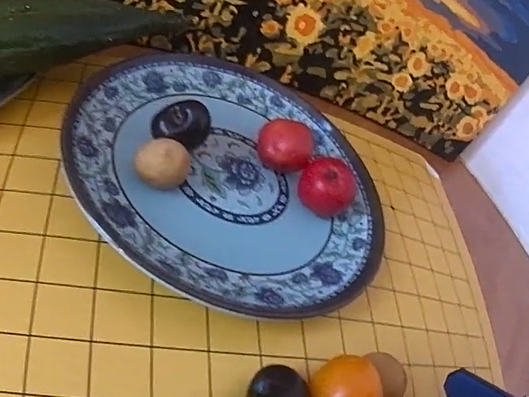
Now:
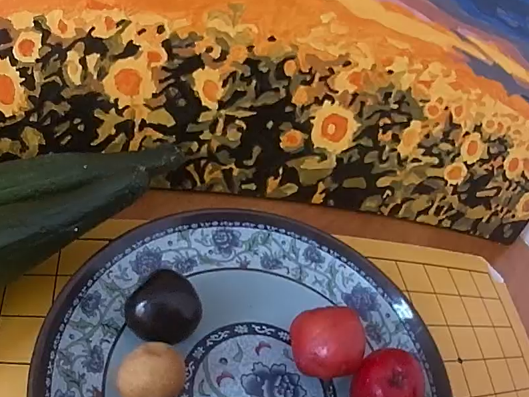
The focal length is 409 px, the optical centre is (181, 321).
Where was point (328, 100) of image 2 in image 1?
[302, 3]
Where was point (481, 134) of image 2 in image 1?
[426, 55]
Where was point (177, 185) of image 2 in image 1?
[177, 48]
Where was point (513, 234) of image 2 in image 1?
[454, 152]
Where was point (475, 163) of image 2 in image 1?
[420, 77]
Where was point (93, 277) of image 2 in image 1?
[114, 76]
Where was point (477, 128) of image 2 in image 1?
[422, 49]
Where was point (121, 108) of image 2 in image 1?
out of view
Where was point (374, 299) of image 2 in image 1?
[322, 139]
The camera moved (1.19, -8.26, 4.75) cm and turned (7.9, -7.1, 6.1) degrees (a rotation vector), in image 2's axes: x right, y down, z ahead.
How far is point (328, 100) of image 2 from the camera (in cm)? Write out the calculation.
Match in image 1: (302, 3)
Lens distortion: too large to triangulate
Estimated depth ≈ 17.9 cm
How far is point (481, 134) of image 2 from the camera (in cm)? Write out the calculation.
Match in image 1: (426, 55)
Lens distortion: too large to triangulate
Estimated depth ≈ 18.6 cm
